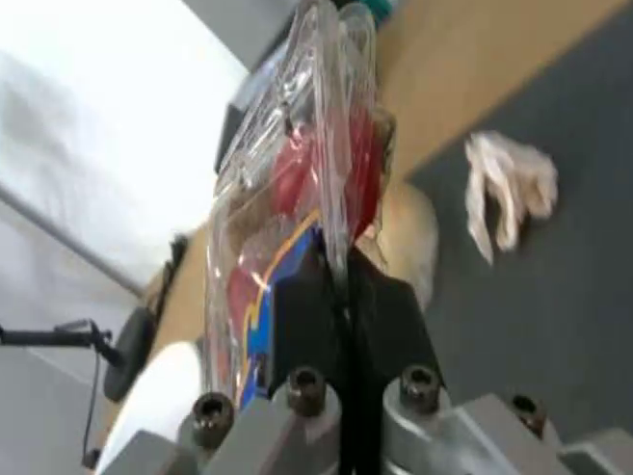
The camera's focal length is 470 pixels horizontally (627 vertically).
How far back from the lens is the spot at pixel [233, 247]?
16.7 centimeters
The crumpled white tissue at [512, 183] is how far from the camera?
30.8 centimeters
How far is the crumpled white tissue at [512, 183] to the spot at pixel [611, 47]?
9.7 centimeters
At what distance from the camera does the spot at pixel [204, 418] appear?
8.9 centimeters
